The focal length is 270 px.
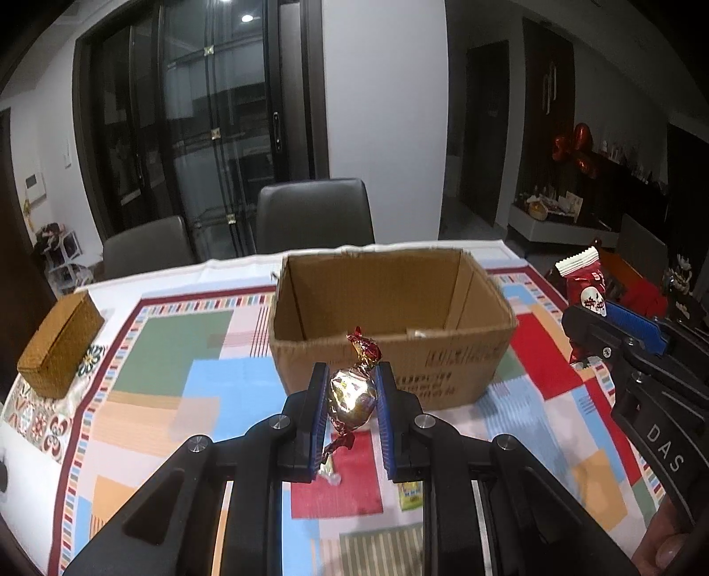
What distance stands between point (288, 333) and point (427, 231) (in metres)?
1.335

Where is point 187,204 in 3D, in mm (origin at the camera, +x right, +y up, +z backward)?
(-964, 572, -1326)

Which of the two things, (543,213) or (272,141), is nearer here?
(272,141)

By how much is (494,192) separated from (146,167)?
3065 mm

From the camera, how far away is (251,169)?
4.139 feet

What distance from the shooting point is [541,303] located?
47.2 centimetres

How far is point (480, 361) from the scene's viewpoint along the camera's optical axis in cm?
24.7

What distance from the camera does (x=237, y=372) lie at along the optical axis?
14.71 inches

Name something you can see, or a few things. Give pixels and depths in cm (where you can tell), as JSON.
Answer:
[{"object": "open brown cardboard box", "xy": [390, 310], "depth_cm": 38.9}, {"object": "woven tan lidded box", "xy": [60, 344]}, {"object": "patchwork-coloured cloth", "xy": [169, 355], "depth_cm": 39.7}]

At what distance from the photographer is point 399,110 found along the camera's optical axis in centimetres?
103.8

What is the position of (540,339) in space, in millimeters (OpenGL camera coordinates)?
(336, -67, -396)

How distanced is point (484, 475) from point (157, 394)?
446 millimetres

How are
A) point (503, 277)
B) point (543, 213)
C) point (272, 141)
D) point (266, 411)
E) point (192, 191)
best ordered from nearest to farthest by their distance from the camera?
point (266, 411), point (503, 277), point (272, 141), point (192, 191), point (543, 213)

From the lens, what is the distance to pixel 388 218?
1.391m

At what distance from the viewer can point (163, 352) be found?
1.317ft

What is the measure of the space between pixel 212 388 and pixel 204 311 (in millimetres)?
200

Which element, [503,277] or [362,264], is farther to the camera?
[503,277]

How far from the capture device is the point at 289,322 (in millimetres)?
308
